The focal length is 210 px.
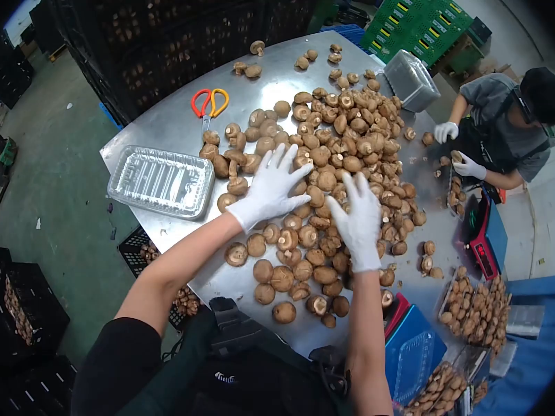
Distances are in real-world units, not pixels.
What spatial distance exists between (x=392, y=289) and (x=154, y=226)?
0.628 metres

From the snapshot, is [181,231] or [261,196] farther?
[181,231]

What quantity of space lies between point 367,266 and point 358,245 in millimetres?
41

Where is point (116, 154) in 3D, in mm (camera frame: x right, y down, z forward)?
(-426, -142, 432)

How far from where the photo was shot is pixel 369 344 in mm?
284

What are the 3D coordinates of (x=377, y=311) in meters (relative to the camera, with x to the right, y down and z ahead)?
(0.174, 0.179, 0.311)

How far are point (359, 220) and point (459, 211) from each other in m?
0.595

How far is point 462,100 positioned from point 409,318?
82.9 centimetres

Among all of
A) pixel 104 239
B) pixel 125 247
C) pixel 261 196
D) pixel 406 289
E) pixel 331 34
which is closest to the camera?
pixel 261 196

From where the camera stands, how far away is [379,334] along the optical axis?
0.292m

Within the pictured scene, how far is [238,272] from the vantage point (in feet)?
1.455

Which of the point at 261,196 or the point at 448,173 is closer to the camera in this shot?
the point at 261,196

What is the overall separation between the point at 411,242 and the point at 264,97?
611mm

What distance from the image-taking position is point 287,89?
1.890 ft

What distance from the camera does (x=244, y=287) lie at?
1.433 ft

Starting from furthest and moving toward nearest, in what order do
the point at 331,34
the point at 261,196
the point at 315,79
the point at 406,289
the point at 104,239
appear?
the point at 104,239 → the point at 331,34 → the point at 315,79 → the point at 406,289 → the point at 261,196

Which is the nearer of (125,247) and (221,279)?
(221,279)

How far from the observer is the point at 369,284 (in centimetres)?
32.9

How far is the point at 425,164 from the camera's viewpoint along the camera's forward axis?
674 mm

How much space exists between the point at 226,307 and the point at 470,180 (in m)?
1.036

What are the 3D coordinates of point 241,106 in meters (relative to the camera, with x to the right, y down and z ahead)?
(-0.099, -0.282, 0.536)

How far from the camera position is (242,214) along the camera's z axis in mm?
360

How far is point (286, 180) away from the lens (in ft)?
1.346
